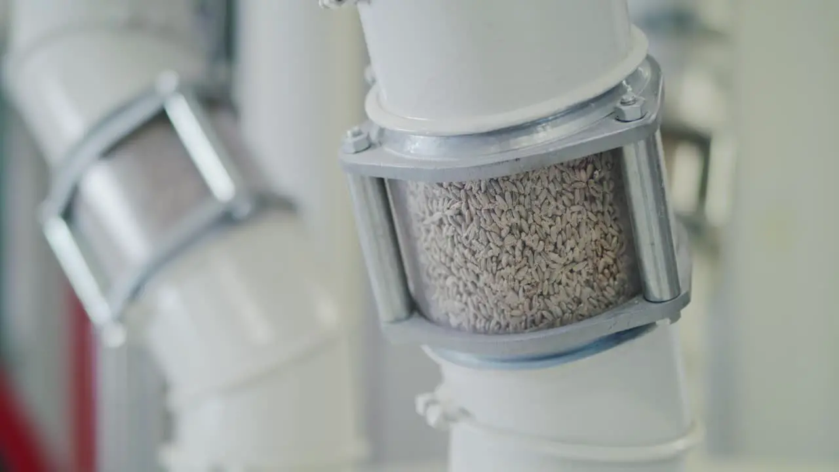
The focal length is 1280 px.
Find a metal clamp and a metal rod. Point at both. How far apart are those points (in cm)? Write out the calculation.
Metal clamp: pixel (515, 156), depth ≈ 68.6 cm
Metal rod: pixel (650, 217), depth ≈ 70.3 cm
Offset in the image plane ≈ 8.2 cm
Depth offset = 70.3 - 68.6 = 1.7 cm
Total distance = sqrt(offset in the image plane^2 + depth offset^2) = sqrt(8.2^2 + 1.7^2) = 8.4 cm
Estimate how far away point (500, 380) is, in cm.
74.8
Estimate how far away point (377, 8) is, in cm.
71.5
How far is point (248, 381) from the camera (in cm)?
105.0
